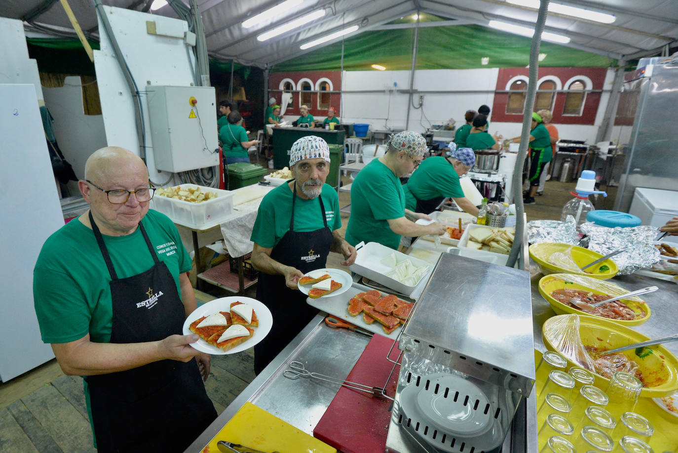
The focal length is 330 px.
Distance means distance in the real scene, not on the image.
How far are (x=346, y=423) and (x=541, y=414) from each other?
64cm

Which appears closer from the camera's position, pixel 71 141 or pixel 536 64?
pixel 536 64

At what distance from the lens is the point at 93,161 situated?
51.9 inches

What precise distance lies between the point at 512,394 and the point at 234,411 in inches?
37.7

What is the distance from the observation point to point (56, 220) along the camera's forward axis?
9.64 ft

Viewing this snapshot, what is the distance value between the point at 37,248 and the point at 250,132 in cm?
1140

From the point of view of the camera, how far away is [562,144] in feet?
33.7

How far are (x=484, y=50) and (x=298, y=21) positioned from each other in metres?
6.07

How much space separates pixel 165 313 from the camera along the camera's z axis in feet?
5.09

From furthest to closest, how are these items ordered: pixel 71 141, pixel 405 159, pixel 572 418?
pixel 71 141, pixel 405 159, pixel 572 418

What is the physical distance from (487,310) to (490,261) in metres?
1.56

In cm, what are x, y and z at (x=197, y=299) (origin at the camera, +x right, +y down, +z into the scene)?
(-175, 90, 410)

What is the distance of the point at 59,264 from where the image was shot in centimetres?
125

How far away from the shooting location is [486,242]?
9.05 ft

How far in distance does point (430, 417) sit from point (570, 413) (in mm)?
434

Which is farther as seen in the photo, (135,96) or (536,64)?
(135,96)

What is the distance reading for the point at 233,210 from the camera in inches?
167

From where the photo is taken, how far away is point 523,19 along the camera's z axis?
353 inches

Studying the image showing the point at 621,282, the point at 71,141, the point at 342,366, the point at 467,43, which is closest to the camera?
the point at 342,366

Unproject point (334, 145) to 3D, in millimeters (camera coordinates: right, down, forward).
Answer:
(-111, -1923, 7891)

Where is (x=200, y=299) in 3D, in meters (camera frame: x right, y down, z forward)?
(-1.74, 0.91, 4.17)

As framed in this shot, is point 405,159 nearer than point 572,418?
No

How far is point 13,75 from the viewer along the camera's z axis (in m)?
3.78
